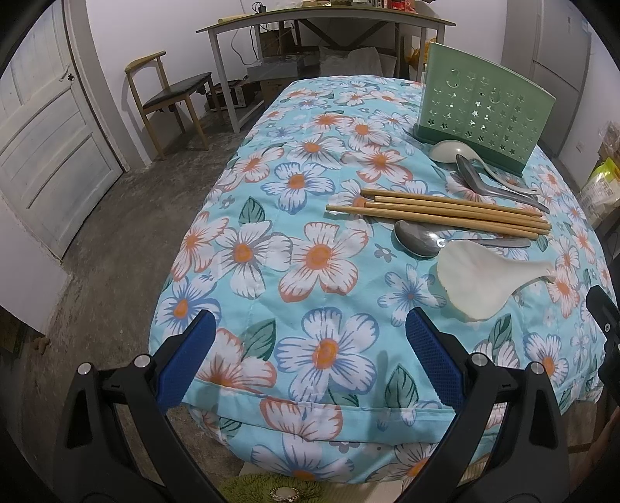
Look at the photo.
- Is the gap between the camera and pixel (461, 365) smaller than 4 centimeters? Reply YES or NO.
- NO.
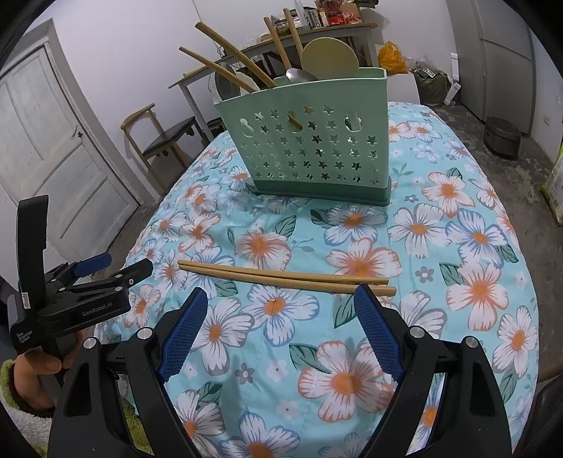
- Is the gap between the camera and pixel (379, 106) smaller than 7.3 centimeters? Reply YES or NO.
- NO.
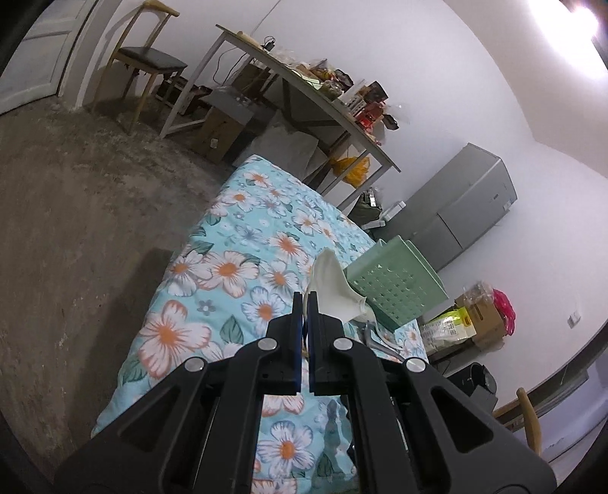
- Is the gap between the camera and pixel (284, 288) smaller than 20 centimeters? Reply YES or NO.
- NO.
